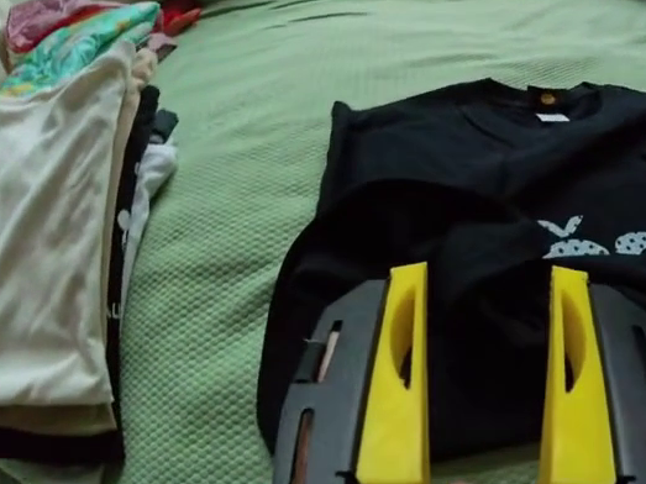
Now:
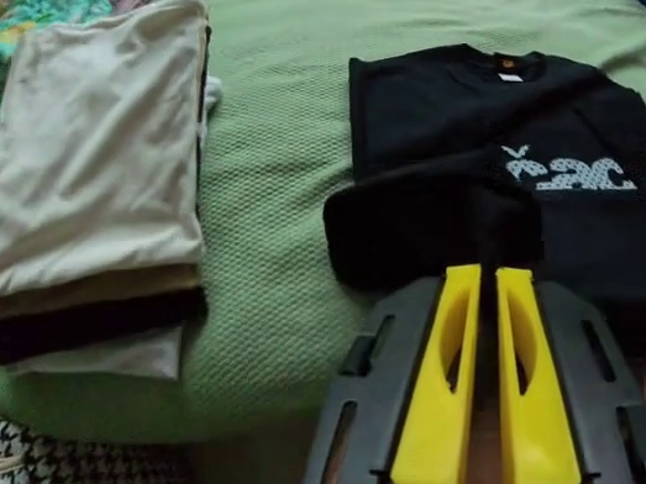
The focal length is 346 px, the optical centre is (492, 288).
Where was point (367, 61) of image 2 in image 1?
[358, 108]
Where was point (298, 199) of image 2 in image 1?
[228, 317]
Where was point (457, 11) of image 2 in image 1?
[485, 45]
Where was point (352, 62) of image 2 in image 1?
[336, 110]
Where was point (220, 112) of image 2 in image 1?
[169, 192]
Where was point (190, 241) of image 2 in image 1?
[89, 376]
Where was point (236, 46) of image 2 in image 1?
[214, 105]
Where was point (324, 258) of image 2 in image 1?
[252, 413]
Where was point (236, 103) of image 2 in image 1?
[188, 178]
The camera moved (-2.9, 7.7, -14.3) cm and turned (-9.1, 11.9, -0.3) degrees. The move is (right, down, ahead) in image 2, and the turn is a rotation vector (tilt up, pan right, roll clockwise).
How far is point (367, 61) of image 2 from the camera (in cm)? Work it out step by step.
In image 1: (358, 108)
Lens distortion: too large to triangulate
Depth by eye ≈ 38.6 cm
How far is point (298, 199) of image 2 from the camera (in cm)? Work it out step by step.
In image 1: (228, 317)
Lens distortion: too large to triangulate
Depth by eye ≈ 29.9 cm
